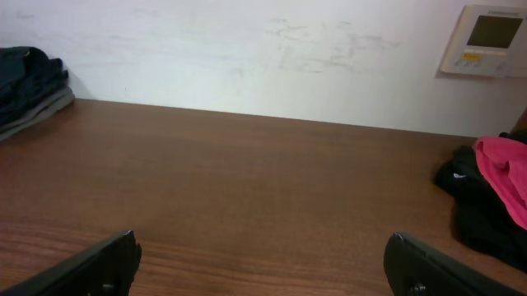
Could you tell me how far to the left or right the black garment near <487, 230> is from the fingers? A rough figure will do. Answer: right 29 cm
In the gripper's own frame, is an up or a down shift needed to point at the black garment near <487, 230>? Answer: down
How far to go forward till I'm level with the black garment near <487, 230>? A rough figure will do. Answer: ~19 cm
